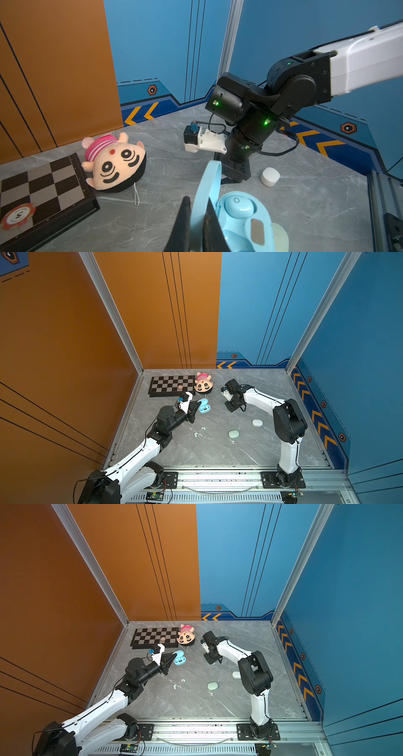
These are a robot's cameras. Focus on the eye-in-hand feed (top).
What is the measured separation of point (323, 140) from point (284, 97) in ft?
1.99

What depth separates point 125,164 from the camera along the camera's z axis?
12.07 inches

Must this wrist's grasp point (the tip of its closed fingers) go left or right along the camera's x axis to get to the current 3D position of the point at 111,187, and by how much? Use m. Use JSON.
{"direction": "left", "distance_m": 0.175}

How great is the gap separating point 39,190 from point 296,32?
92.0cm

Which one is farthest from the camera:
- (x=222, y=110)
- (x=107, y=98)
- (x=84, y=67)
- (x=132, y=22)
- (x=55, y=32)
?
(x=107, y=98)

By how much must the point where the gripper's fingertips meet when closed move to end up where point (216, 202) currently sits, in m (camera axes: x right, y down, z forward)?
(0.017, 0.009, 0.020)

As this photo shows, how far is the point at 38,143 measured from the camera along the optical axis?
41.3 centimetres

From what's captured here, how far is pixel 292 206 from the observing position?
36.4cm

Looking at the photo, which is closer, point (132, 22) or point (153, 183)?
point (153, 183)

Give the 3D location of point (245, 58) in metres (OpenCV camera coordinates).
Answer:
(0.264, -0.327, 0.756)

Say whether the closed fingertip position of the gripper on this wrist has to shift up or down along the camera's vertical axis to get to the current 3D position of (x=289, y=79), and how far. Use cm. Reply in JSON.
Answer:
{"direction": "up", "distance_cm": 10.6}

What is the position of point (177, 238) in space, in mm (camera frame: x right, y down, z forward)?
(-8, 46, 60)

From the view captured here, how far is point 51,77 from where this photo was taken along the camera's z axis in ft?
1.23

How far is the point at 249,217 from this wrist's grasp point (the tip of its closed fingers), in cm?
4.3

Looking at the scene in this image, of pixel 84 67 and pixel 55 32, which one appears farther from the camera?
pixel 84 67

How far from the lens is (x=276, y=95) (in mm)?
200

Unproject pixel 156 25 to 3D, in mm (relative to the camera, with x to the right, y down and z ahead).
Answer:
(-144, -331, 506)

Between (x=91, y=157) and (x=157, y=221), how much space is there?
8.44 inches

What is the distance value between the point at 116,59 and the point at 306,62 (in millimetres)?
509

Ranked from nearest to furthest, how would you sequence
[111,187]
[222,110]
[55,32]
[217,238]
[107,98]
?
[217,238] → [222,110] → [111,187] → [55,32] → [107,98]

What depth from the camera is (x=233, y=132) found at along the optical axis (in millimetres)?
280

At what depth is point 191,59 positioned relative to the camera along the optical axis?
0.68m

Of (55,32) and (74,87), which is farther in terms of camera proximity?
(74,87)

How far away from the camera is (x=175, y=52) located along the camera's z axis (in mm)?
605

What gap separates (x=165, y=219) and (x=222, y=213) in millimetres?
251

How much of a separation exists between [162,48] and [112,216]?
1.740 feet

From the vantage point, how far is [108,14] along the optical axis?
403 mm
